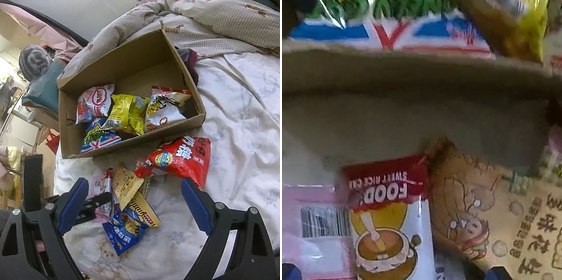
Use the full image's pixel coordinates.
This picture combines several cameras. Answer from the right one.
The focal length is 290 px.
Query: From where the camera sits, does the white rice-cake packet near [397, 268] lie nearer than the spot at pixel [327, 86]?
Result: yes
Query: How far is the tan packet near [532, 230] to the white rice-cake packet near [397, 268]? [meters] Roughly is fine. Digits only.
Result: 0.06
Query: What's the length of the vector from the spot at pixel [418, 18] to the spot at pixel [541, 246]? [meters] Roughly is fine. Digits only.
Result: 0.11
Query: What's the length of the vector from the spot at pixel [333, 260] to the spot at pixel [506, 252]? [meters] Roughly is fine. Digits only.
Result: 0.08
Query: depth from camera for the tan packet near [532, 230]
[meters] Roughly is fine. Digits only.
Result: 0.13
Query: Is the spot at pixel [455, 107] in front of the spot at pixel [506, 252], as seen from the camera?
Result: no
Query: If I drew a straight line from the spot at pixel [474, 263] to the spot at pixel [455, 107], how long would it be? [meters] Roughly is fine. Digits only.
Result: 0.09
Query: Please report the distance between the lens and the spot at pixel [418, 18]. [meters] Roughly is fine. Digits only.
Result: 0.12
